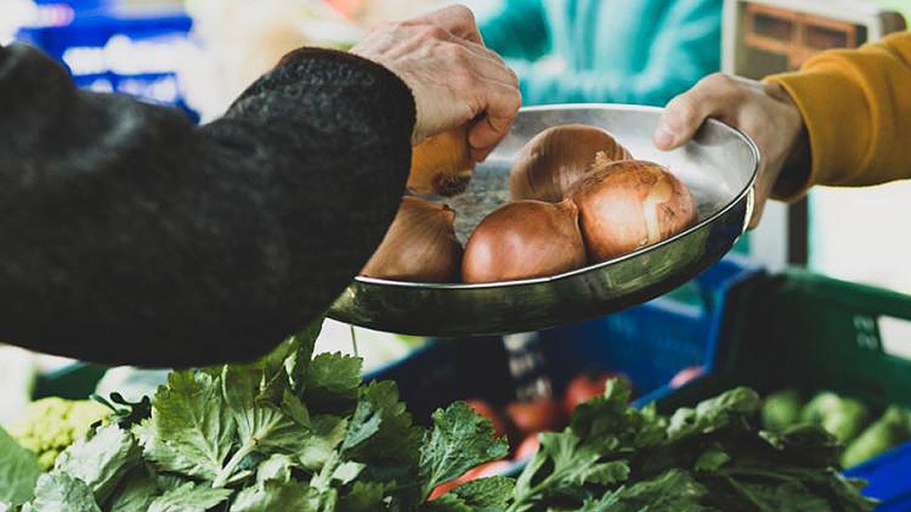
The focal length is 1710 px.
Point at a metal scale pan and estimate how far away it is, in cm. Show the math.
Location: (591, 284)
Edge pixels: (340, 320), (755, 163)
Apparent size = sqrt((755 - 340)^2 + (320 - 163)^2) = 444 px
True size: about 30.8 cm
Depth = focal length * true size / apparent size = 1710 * 30.8 / 444 = 118.6 cm
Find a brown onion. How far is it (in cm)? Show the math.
Location: (630, 207)
Edge pixels: (579, 217), (691, 196)
Apparent size = sqrt((691 - 579)^2 + (217 - 196)^2) = 114 px
True size: about 8.2 cm
Depth = focal length * true size / apparent size = 1710 * 8.2 / 114 = 123.0 cm
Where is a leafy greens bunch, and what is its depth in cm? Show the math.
Location: (682, 462)
Edge pixels: (534, 459), (860, 484)
Apparent size = sqrt((860 - 534)^2 + (484 - 459)^2) = 327 px
True size: about 28.0 cm
Depth = focal length * true size / apparent size = 1710 * 28.0 / 327 = 146.4 cm
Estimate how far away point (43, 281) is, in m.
0.967
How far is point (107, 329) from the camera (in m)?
0.988
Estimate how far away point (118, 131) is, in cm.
98.2
